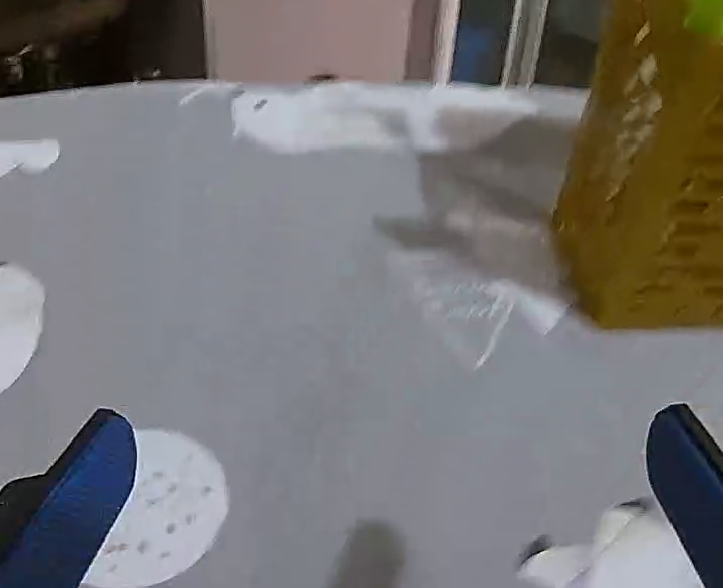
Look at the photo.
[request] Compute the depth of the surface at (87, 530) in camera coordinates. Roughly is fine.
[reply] 9 centimeters from the camera.
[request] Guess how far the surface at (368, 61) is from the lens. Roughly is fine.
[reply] I'd estimate 131 centimeters.
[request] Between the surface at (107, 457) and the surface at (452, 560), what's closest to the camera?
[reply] The surface at (107, 457) is nearer the lens.
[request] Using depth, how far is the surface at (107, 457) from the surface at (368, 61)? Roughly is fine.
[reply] Around 132 centimeters, point to point.
